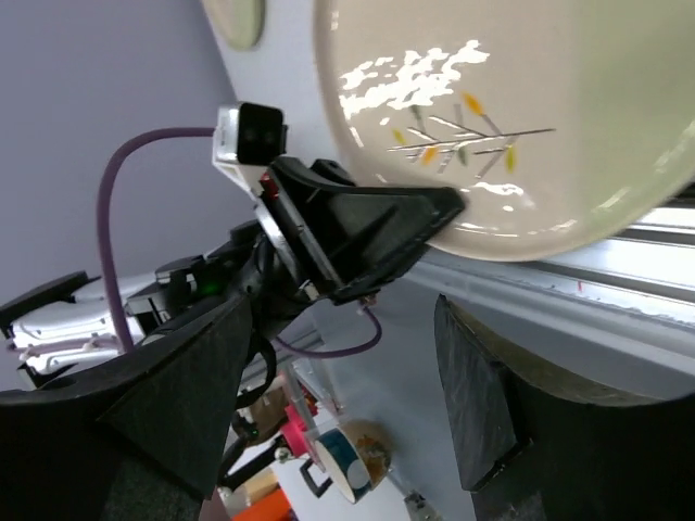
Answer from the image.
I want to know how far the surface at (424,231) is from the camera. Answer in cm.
23.3

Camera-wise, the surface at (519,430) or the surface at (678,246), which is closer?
surface at (519,430)

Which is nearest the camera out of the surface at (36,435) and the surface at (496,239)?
surface at (36,435)

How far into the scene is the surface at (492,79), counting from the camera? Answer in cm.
20.5

